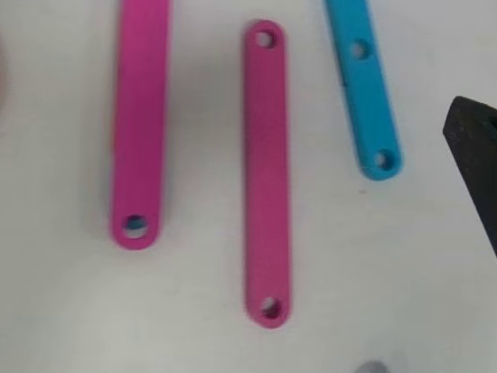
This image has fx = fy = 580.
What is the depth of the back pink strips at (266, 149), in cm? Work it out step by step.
Real span ≈ 13.0 cm
Opposite edges: (266, 20), (268, 328)
Span in pixels = sqrt((268 - 266)^2 + (328 - 20)^2) = 308 px
Distance = focal length * real span / span in pixels = 580 * 13.0 / 308 = 24.5 cm
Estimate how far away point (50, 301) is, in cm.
22.3
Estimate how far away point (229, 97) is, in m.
0.251
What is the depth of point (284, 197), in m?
0.244
